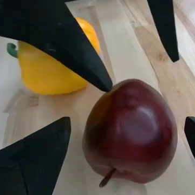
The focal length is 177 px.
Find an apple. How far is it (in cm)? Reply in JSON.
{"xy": [129, 130], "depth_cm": 10.0}
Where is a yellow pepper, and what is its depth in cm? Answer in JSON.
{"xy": [51, 64], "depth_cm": 15.1}
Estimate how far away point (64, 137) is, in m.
0.095
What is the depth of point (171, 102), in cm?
18.1
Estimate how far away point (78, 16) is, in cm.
28.6
